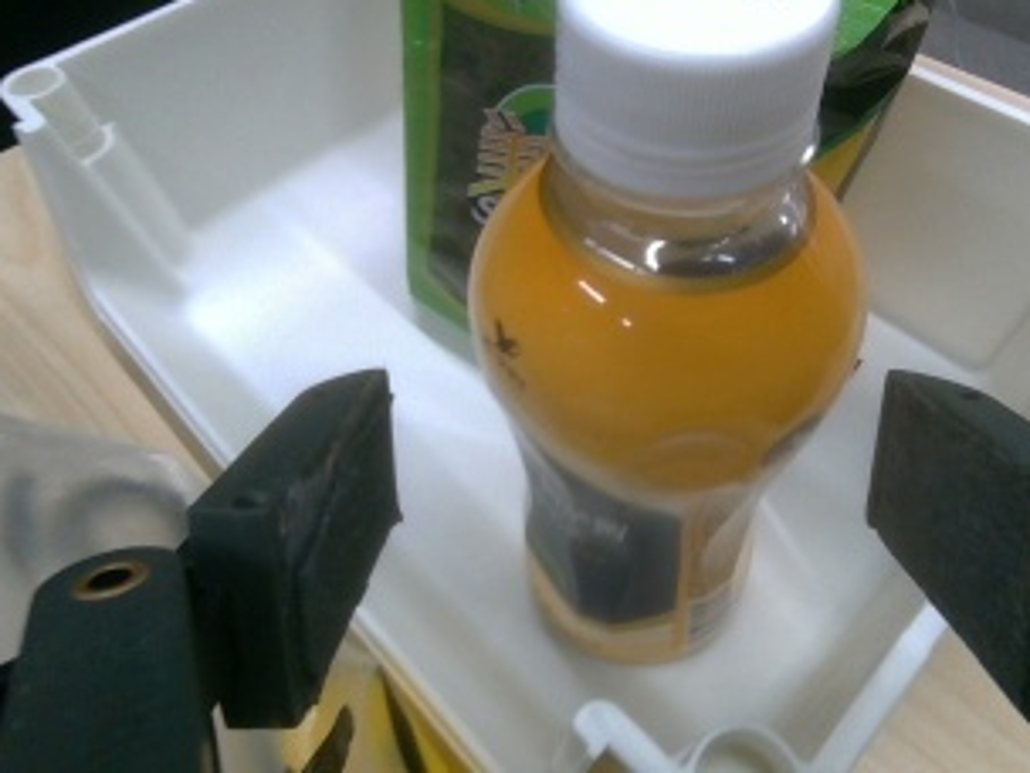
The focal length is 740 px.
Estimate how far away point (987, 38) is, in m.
1.391
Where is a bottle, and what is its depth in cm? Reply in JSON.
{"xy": [669, 306], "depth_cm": 9.0}
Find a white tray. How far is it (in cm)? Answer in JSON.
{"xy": [208, 123], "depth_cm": 27.7}
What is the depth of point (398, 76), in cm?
32.8
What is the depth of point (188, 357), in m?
0.249
